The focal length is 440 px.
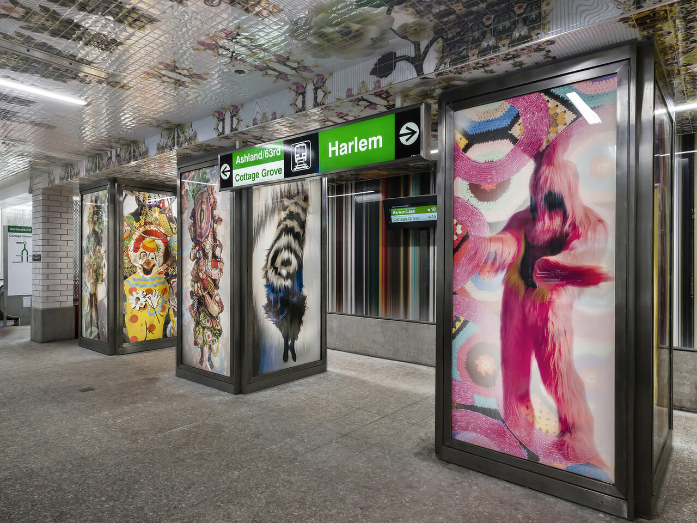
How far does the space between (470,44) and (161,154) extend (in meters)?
4.10

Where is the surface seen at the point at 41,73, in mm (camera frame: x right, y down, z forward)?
(-2699, -1650, 3809)

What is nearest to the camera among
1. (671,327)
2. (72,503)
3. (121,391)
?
(72,503)

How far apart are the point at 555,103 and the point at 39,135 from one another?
6.04 m

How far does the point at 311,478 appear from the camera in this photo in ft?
9.81

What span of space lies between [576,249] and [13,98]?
17.3 ft

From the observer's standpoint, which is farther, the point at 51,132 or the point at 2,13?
the point at 51,132

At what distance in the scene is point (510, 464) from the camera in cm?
298

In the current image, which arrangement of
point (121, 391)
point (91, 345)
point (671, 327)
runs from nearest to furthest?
point (671, 327), point (121, 391), point (91, 345)

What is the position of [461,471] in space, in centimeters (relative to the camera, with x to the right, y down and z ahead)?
(79, 148, 313)

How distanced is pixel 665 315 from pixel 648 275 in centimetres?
92

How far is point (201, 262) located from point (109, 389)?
179 centimetres

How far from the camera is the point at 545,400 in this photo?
2860 mm

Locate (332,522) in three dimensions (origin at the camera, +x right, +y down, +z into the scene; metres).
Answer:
(-0.09, 1.47, 2.48)

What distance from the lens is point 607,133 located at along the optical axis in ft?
8.72

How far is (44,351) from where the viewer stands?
23.4 ft

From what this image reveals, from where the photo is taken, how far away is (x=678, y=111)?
381cm

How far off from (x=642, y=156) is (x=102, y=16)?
352cm

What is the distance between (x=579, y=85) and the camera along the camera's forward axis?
2747 mm

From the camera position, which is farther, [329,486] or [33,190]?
[33,190]

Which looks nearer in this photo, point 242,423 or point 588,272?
point 588,272

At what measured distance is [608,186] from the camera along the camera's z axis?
8.72ft

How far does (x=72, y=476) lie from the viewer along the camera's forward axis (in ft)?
9.69
